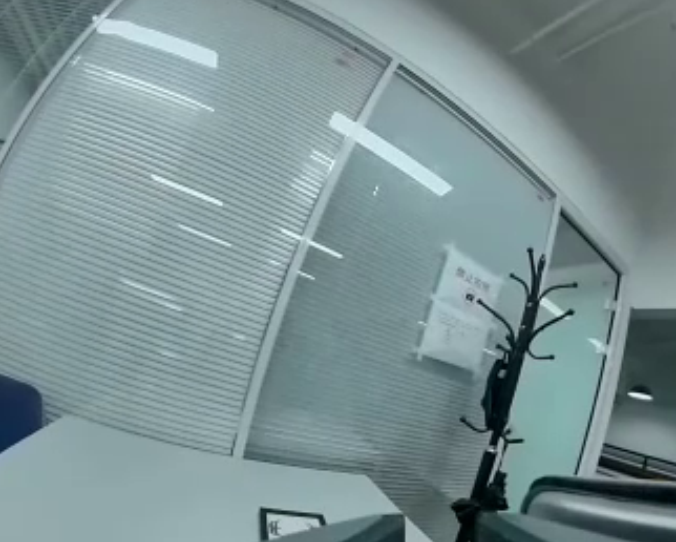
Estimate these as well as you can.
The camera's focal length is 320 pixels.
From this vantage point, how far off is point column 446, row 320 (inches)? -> 45.5 inches
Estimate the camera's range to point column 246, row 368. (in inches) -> 37.4 inches
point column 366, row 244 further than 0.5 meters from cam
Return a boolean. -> true
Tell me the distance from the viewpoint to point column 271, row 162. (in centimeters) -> 108.5 centimeters
